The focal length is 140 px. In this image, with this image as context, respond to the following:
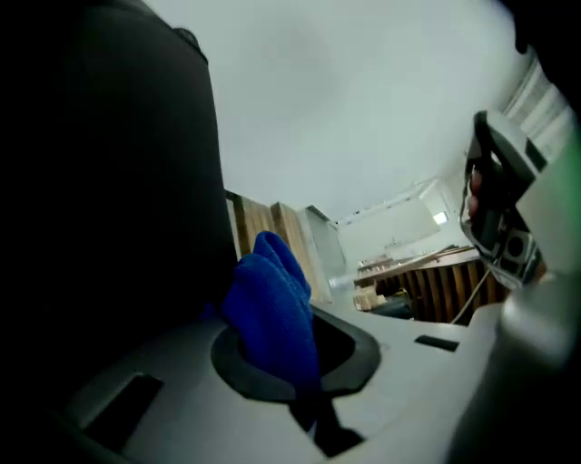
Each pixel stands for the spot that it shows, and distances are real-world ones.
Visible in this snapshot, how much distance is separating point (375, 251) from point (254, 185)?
2.436m

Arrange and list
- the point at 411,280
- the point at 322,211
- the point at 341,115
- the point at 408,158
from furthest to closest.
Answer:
the point at 411,280 → the point at 322,211 → the point at 408,158 → the point at 341,115

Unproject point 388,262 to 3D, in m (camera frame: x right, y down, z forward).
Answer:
(2.028, 0.645, 2.440)

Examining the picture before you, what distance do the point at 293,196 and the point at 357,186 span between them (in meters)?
0.645

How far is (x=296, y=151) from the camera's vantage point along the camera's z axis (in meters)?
0.712

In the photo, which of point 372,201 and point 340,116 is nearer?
point 340,116

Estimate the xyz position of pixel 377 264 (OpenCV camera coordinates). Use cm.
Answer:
(183.7, 70.2, 258.9)

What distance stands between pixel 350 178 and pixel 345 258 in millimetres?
1847

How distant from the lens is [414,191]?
2.202 meters

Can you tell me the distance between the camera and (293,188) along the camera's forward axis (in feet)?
3.441

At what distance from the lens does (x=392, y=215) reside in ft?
7.882

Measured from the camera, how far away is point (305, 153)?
0.741 m

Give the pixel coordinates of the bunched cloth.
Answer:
[272,303]

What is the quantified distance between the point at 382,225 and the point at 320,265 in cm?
198.7

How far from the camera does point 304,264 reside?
116.8cm

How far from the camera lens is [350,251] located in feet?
8.405

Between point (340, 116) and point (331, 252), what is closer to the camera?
point (340, 116)

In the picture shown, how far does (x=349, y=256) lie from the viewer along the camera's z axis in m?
2.532
